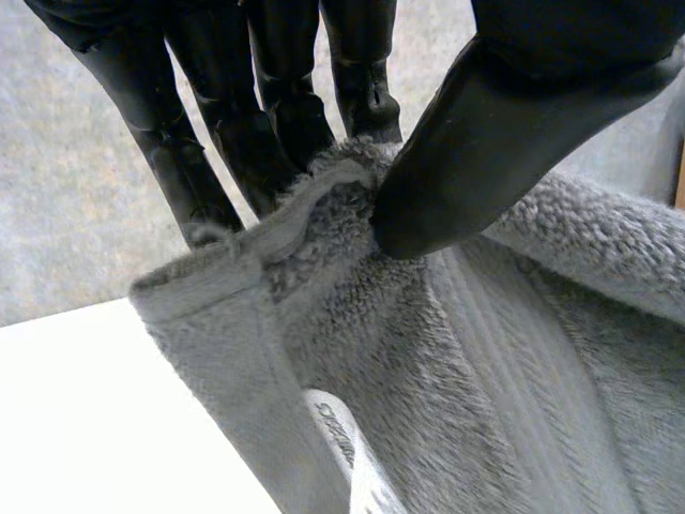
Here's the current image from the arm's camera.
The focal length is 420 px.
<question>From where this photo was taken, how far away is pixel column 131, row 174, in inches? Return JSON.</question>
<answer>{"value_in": 25.4}</answer>
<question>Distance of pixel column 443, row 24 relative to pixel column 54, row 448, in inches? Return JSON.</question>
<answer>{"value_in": 35.2}</answer>
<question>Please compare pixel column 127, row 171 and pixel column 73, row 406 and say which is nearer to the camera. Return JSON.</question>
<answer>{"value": "pixel column 73, row 406"}</answer>
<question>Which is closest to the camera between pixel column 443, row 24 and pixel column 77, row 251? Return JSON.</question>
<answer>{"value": "pixel column 77, row 251"}</answer>
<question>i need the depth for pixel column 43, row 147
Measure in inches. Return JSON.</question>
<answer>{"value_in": 23.2}</answer>
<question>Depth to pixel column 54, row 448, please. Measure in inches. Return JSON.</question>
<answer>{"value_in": 14.0}</answer>
